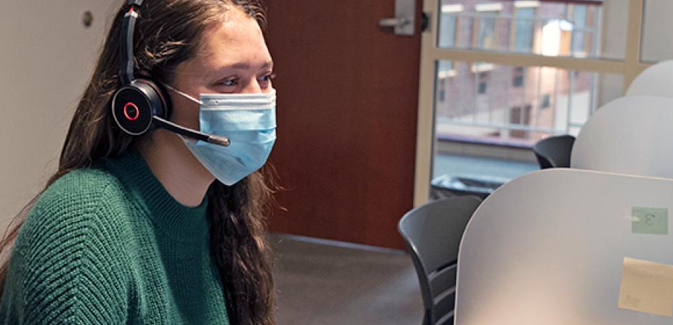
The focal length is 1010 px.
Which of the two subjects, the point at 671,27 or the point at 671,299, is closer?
the point at 671,299

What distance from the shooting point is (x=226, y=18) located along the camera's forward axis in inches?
56.1

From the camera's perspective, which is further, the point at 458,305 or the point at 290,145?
the point at 290,145

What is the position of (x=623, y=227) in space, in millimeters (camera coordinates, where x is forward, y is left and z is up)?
(1623, -466, -105)

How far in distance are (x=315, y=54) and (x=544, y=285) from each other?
296 centimetres

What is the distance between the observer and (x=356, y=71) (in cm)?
446

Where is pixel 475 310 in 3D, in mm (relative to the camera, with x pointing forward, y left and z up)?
(1699, -234, -251)

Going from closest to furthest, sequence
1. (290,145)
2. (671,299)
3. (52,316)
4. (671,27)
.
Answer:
(52,316), (671,299), (671,27), (290,145)

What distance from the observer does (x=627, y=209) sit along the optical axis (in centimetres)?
162

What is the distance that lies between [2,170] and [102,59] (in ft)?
7.75

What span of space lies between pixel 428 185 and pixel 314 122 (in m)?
0.60

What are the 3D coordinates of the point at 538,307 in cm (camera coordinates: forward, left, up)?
(168, -34, -24)

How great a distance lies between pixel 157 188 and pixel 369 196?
317cm

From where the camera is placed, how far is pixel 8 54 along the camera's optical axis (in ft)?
11.8

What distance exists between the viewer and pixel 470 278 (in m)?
1.69

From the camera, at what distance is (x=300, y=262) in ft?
14.3

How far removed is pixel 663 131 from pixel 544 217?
1.21 metres

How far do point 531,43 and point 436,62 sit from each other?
41 cm

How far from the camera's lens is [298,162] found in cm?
465

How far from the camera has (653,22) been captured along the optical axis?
396 centimetres

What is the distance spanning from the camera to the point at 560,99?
13.9 feet

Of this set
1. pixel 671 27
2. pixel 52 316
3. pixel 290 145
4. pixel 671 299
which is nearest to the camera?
pixel 52 316

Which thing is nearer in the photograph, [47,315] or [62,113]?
[47,315]
